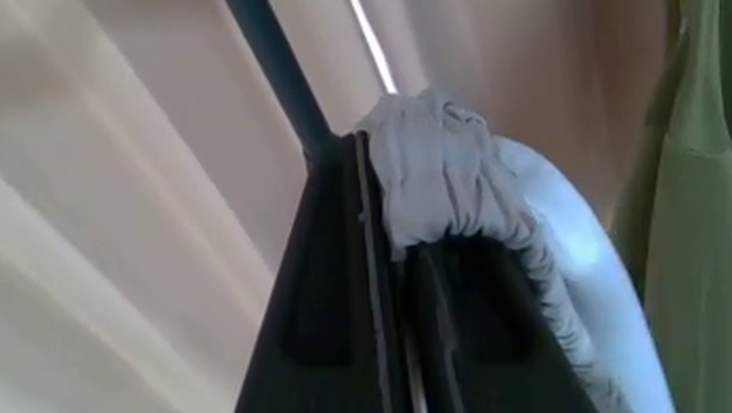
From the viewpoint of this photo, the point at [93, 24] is 59.2 cm away.
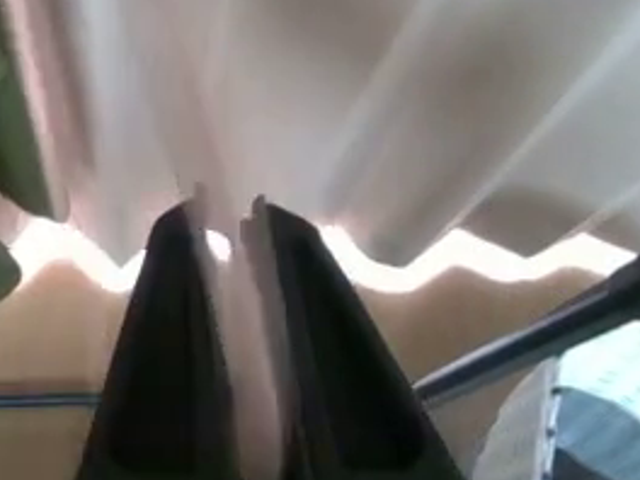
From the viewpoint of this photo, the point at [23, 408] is 93.1 cm away.
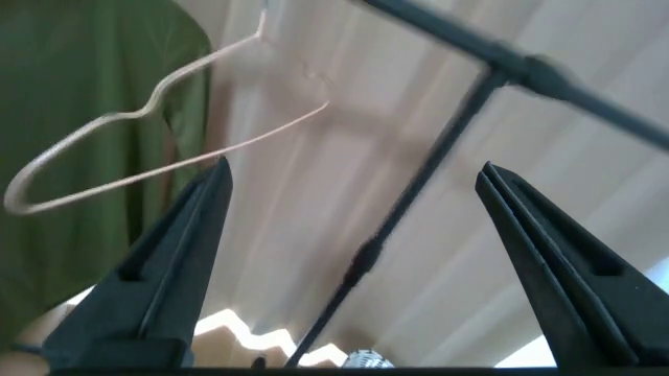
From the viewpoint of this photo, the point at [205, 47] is 62.1 cm away.
